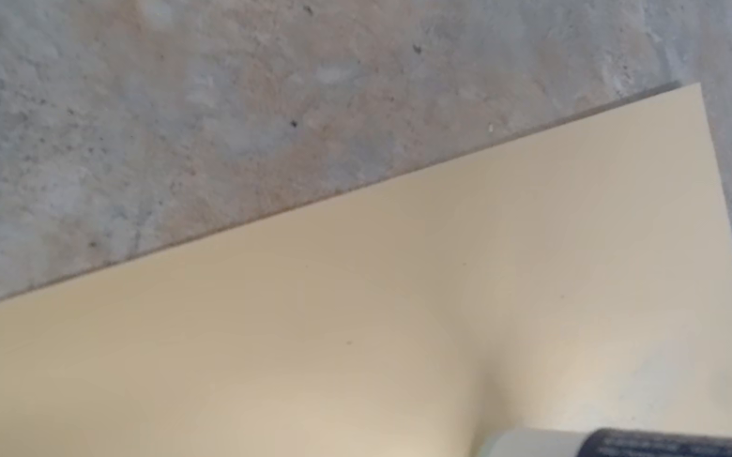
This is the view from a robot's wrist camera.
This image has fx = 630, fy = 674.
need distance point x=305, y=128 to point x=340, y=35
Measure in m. 0.021
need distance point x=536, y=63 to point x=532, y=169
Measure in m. 0.027
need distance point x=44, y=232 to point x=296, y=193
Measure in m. 0.044
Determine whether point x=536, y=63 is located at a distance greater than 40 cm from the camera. no
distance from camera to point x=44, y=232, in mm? 82
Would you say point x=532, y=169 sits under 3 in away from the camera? no
